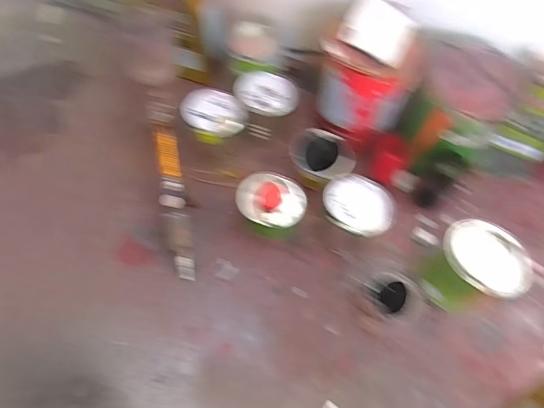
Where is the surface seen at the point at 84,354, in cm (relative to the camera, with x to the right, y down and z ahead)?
(-29.5, 23.7, 63.0)

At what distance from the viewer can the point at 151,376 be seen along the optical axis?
0.621m

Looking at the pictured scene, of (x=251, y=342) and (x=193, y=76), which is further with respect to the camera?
(x=193, y=76)

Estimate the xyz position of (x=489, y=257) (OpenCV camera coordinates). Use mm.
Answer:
(322, 79, 594)

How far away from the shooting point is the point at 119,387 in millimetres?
611

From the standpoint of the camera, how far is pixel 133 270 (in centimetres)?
70.0

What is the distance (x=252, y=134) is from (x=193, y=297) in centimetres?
32.9

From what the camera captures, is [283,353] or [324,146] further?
[324,146]

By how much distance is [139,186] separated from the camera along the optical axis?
783 mm

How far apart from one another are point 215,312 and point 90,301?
212mm

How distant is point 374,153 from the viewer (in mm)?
774

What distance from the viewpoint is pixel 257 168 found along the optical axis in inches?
31.91

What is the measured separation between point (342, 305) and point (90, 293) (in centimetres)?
42.7

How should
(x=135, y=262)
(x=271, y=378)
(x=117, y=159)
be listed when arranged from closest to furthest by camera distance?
(x=271, y=378), (x=135, y=262), (x=117, y=159)

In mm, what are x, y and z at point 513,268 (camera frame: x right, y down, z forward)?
(353, 95, 587)

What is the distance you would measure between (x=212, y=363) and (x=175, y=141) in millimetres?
383

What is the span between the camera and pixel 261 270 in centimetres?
69.4

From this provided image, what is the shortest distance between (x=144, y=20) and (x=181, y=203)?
31.3cm

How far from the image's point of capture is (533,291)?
71.1 cm

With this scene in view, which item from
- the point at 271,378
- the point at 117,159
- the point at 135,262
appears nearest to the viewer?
the point at 271,378

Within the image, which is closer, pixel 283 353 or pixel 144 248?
pixel 283 353

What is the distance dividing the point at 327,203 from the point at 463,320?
0.306 meters

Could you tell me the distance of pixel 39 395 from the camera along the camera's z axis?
591 millimetres
